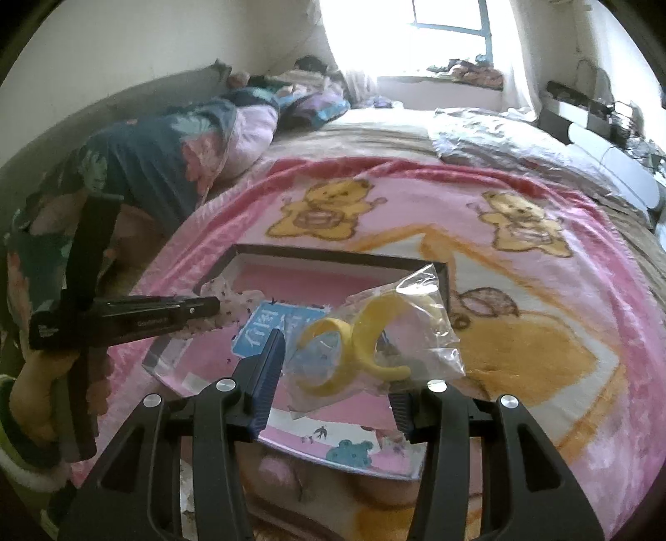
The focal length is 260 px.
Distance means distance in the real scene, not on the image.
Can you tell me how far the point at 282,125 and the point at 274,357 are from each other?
1.228 meters

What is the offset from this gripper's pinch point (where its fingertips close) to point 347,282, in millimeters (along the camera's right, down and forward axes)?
(20, -25, 191)

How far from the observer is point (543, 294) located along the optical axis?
0.821 feet

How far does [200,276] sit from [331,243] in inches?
8.85

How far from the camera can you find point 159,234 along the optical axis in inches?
20.89

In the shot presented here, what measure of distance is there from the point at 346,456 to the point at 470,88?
113.41 inches

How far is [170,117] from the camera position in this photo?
1.409 feet

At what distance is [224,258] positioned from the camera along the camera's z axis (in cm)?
35.6

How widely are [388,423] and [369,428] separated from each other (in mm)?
17

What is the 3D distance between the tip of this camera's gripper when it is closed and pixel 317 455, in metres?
0.127

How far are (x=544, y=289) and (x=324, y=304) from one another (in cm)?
30.1

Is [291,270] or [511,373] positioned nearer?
[511,373]

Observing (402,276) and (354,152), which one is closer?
(402,276)

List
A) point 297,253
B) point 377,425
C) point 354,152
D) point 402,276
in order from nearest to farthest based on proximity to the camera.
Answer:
point 377,425
point 402,276
point 297,253
point 354,152

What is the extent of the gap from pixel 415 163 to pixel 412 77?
224.5 centimetres

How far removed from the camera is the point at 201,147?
0.465m

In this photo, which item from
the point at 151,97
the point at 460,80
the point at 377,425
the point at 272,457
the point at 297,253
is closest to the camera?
the point at 272,457

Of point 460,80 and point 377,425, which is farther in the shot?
point 460,80

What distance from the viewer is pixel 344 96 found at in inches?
77.87

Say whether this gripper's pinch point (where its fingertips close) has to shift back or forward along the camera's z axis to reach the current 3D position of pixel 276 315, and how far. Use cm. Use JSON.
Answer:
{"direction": "forward", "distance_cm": 17.0}

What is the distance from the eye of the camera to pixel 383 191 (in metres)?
0.490

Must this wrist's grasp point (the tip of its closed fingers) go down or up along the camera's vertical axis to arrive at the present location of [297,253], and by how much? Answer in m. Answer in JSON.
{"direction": "up", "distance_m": 0.063}

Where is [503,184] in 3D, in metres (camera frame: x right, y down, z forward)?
(0.385, -0.199, 0.450)

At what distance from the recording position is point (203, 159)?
470 millimetres

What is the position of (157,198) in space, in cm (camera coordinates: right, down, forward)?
(-34.3, -14.9, 40.8)

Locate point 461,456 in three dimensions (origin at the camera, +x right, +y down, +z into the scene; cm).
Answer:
(3.3, 4.6, 4.6)

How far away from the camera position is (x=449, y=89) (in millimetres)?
1841
